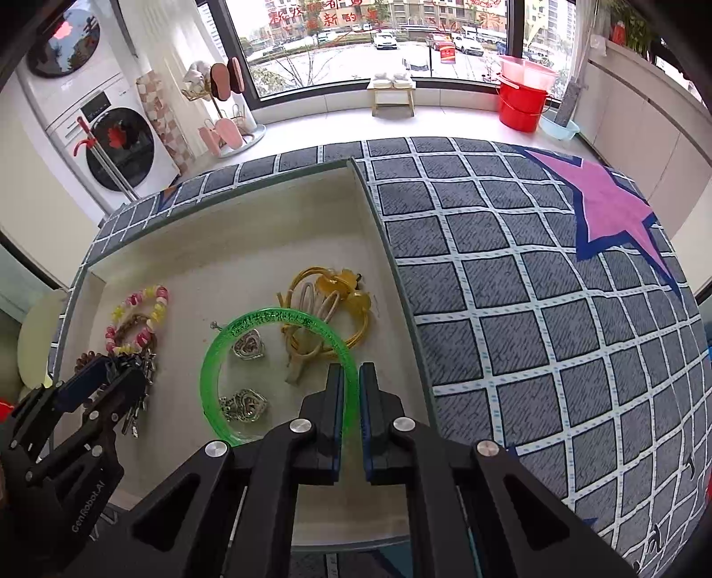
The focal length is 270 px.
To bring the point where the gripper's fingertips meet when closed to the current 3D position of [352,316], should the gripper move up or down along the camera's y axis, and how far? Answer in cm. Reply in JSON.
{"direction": "up", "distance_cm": 3.0}

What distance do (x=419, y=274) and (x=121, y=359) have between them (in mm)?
203

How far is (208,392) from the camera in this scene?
0.380 ft

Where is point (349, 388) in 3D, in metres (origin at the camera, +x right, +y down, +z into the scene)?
(0.000, 0.039, 0.120)

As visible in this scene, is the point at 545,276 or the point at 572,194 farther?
the point at 572,194

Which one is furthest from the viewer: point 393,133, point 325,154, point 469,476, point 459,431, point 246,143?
point 246,143

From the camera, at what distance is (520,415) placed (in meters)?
0.11

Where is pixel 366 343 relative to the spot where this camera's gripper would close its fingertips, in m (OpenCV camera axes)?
(0.008, -0.016, 0.012)

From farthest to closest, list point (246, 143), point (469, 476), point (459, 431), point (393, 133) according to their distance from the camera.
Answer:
1. point (246, 143)
2. point (393, 133)
3. point (459, 431)
4. point (469, 476)

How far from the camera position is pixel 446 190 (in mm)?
189

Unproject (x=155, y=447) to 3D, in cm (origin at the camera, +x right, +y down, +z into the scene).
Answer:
(-12.3, 9.2, 12.5)

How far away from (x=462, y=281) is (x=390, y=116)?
162.3 centimetres

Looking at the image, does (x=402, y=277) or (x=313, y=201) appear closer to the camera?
(x=402, y=277)

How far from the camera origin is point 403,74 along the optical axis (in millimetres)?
1136

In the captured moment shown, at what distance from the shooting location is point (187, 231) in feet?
0.60

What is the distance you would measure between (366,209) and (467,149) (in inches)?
5.90

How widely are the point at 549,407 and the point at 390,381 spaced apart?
0.298ft

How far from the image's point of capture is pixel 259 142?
1.41 meters

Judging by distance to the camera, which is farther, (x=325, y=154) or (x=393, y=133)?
(x=393, y=133)

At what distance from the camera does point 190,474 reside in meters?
0.05

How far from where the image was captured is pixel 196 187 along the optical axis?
9.76 inches

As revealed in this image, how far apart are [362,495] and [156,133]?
74.91 inches

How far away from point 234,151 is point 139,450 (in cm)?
169.9

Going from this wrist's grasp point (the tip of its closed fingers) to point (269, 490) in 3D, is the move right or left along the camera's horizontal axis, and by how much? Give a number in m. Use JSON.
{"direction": "left", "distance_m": 0.020}

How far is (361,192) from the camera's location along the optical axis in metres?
0.16

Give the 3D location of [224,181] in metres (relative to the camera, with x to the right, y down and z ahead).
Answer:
(-0.128, -0.127, 0.242)

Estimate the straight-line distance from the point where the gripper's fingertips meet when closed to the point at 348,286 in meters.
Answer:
0.05
